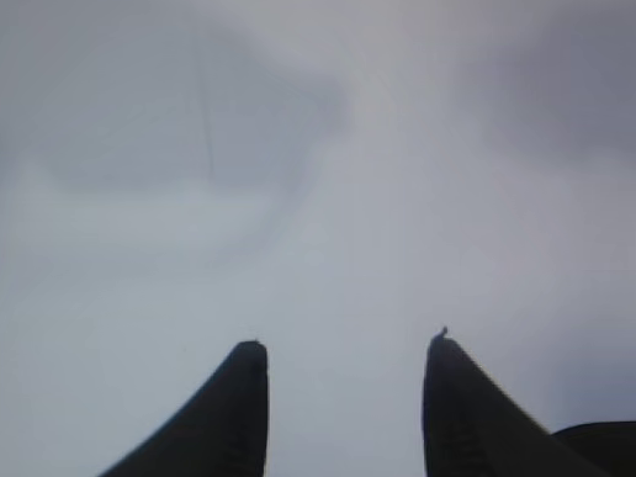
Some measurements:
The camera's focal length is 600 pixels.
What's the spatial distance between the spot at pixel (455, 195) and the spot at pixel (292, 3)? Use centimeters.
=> 10.3 centimeters.
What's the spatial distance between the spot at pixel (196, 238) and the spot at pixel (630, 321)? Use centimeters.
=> 19.1 centimeters.
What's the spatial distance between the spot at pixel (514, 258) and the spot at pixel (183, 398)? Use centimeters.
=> 15.7 centimeters.
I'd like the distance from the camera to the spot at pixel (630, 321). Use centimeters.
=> 26.3 centimeters.
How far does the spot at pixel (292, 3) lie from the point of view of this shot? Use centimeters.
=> 24.0 centimeters.
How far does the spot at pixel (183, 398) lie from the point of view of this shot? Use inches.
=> 10.7 inches.
